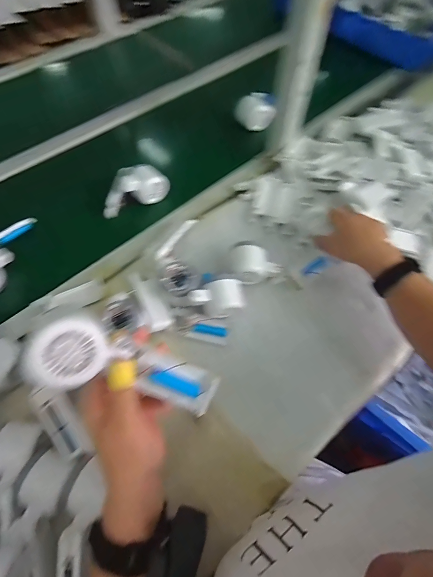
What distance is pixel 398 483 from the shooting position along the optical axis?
0.254 m

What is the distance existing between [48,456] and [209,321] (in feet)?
0.862

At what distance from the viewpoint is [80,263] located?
0.632m

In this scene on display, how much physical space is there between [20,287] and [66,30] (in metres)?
0.782

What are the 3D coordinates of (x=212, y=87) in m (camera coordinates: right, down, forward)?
(-0.010, -0.473, 0.729)

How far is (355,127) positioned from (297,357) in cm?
52.0

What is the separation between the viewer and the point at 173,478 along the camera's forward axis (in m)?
0.411

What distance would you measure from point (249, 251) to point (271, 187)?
17.0 centimetres

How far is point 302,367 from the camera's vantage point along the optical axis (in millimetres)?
464

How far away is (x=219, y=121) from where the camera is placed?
76.5 centimetres

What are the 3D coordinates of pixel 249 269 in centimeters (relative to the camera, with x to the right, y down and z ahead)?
(5.3, -3.1, 49.5)

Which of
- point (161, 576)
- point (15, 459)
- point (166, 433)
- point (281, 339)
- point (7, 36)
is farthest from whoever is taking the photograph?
point (7, 36)

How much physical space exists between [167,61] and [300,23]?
1.530ft

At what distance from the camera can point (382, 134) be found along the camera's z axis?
63.2cm

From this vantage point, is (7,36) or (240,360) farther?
(7,36)

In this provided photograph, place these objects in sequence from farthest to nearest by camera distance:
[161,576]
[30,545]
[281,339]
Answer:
[281,339], [30,545], [161,576]

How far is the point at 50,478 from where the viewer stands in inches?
13.93

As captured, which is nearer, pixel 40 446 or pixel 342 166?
pixel 40 446

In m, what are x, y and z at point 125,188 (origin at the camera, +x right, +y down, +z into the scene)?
(-0.166, -0.182, 0.567)

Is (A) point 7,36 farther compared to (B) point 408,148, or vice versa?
(A) point 7,36

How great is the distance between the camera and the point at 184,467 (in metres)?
0.414

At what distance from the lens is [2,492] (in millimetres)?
350

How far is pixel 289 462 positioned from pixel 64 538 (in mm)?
267
